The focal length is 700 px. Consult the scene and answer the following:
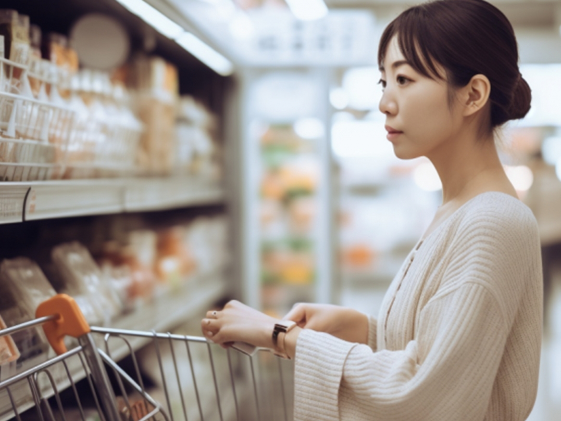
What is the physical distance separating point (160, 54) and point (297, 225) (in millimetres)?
1830

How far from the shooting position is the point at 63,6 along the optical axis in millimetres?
2528

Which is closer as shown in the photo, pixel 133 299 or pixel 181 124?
pixel 133 299

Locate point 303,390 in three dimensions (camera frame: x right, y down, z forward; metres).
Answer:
(0.04, 0.31, 1.21)

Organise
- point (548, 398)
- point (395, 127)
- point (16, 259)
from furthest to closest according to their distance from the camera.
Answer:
point (548, 398) → point (16, 259) → point (395, 127)

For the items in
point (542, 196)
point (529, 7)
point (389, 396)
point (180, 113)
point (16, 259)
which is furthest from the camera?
point (529, 7)

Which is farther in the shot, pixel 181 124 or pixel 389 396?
pixel 181 124

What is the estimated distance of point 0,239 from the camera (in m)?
2.33

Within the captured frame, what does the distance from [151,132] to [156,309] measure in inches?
28.7

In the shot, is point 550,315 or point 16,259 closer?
point 16,259

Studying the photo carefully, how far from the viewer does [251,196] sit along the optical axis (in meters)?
4.44

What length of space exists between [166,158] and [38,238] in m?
0.72

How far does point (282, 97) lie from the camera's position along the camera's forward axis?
4530 mm

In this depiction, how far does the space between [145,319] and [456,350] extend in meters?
1.71

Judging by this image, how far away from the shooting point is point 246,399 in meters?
4.24

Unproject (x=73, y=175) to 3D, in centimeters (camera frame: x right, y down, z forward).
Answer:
(-63, -10, 213)

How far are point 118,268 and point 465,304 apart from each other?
5.83 ft

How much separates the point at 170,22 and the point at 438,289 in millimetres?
1790

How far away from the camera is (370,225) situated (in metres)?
6.39

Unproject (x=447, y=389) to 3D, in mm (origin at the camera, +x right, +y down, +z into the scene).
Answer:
(271, 291, 1116)

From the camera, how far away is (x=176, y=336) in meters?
1.47

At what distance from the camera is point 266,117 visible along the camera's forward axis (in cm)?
453

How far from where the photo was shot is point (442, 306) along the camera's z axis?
3.81ft
